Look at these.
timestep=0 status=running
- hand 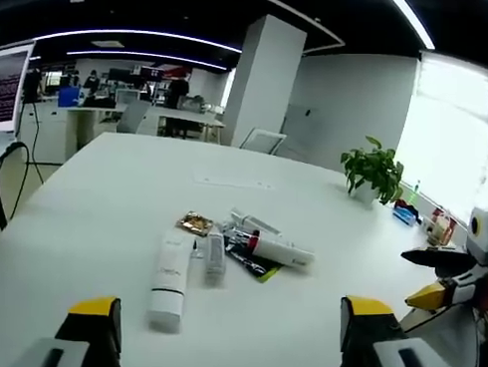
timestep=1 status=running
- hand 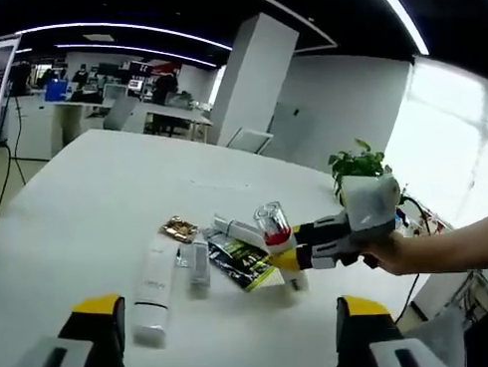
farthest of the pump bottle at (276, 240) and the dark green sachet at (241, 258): the dark green sachet
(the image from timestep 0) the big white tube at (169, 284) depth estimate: 228 mm
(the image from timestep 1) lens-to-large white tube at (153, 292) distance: 216 mm
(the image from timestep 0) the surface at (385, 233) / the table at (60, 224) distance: 1002 mm
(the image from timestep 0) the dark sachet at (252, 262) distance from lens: 350 mm
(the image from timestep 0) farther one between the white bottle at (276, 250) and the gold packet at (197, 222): the gold packet
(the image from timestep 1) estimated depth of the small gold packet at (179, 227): 401 mm
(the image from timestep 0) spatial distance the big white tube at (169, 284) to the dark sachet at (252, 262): 163 mm
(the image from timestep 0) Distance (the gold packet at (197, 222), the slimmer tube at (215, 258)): 138 mm
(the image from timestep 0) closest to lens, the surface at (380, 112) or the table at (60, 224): the table at (60, 224)
